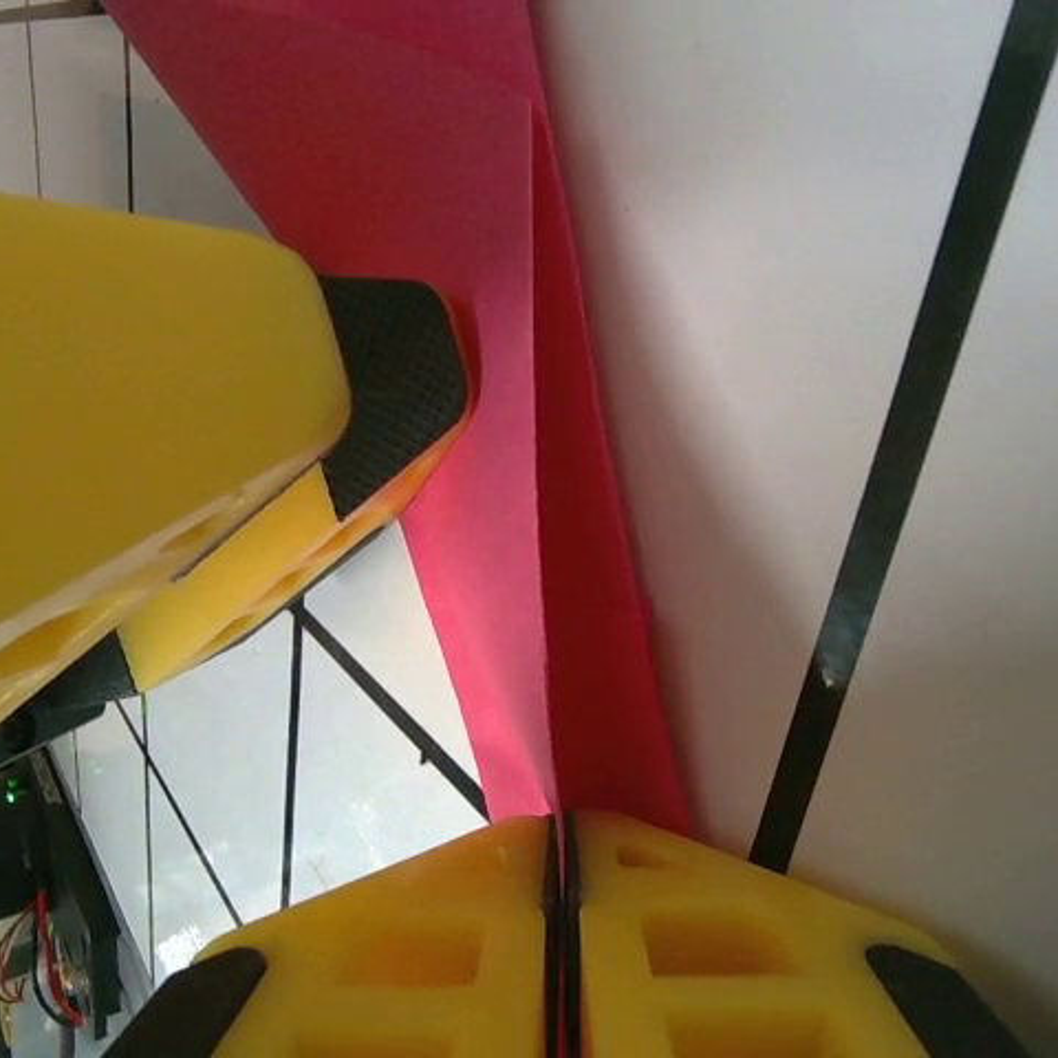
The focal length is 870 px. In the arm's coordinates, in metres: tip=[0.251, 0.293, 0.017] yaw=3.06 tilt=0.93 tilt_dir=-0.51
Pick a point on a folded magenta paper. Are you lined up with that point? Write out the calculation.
Folded magenta paper: pixel (483, 289)
Spot straight below the gripper: (617, 837)
Offset right in the picture ≈ -0.011 m
Offset up in the picture ≈ 0.060 m
Picture right, in the arm's axes = (cos(yaw), sin(yaw)) = (cos(3.06), sin(3.06)) = (-0.997, 0.082)
Picture up, in the arm's axes = (-sin(yaw), cos(yaw)) = (-0.082, -0.997)
Move = offset right × picture right + offset up × picture up = -0.011 × (-0.997, 0.082) + 0.060 × (-0.082, -0.997) = (0.006, -0.061) m
Goal = tip + move = (0.251, 0.293) + (0.006, -0.061) = (0.257, 0.232) m
Length of the move = √(0.006² + (-0.061)²) = 0.061 m
Lined up (within 0.02 m)? 0.061 ≥ 0.02, so no
